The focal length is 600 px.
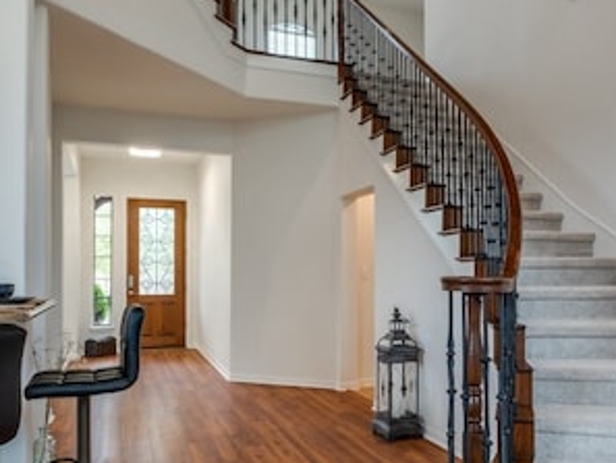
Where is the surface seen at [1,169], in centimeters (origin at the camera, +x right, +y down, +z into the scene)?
(-132, -26, 281)

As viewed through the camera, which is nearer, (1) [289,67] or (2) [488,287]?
(2) [488,287]

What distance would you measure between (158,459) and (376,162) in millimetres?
2854

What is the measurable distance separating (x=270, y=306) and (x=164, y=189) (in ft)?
12.8

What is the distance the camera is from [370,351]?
6.10 meters

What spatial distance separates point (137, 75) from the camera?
4.95m

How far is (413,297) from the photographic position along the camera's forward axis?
14.2ft

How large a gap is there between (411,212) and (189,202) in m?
5.87

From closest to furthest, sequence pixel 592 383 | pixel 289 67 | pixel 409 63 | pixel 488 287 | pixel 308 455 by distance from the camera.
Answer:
pixel 488 287 < pixel 592 383 < pixel 308 455 < pixel 409 63 < pixel 289 67

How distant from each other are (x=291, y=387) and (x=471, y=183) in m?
3.16

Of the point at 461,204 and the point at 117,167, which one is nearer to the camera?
the point at 461,204

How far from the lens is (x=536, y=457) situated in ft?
8.09

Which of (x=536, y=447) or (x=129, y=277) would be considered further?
(x=129, y=277)

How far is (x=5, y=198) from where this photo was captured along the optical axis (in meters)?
2.80

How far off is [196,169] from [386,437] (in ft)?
21.1

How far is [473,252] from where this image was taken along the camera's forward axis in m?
3.53

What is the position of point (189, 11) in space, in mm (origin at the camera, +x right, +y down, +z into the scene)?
(-868, -1664, 4816)

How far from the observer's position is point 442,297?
12.8ft

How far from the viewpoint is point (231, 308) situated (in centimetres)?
657

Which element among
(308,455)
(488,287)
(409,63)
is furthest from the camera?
(409,63)

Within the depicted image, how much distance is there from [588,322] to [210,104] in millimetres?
4107

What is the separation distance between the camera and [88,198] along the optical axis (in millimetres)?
9169

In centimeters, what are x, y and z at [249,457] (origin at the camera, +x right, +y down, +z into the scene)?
(-36, 146, 383)
